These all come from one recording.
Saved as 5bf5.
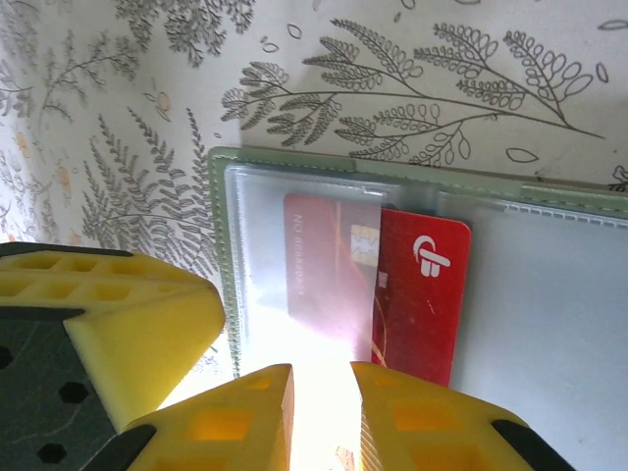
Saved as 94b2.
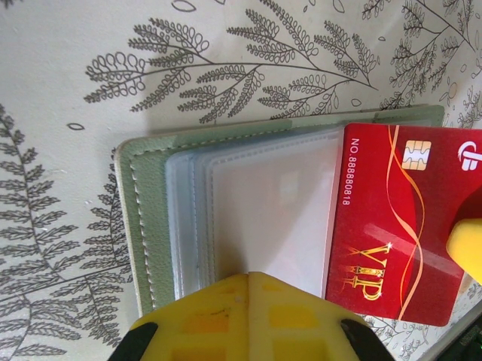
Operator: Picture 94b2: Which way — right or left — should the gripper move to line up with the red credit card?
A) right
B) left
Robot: A)
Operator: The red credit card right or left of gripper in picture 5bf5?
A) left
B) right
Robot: B)
